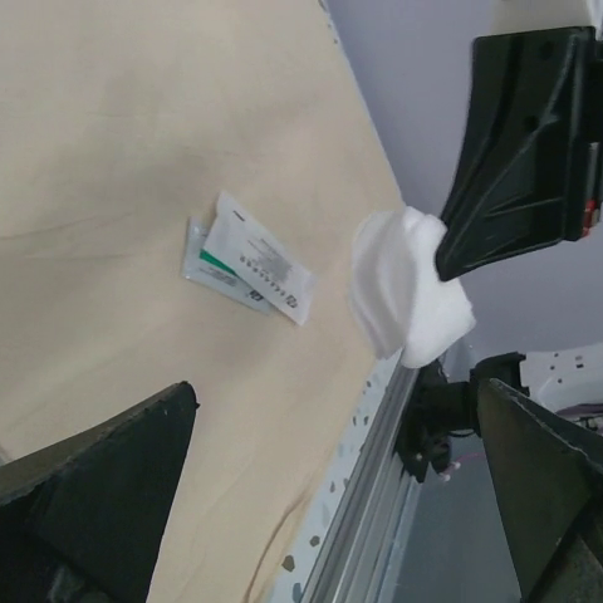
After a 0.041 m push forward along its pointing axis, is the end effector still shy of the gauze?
yep
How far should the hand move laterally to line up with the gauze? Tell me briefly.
0.028 m to the right, approximately.
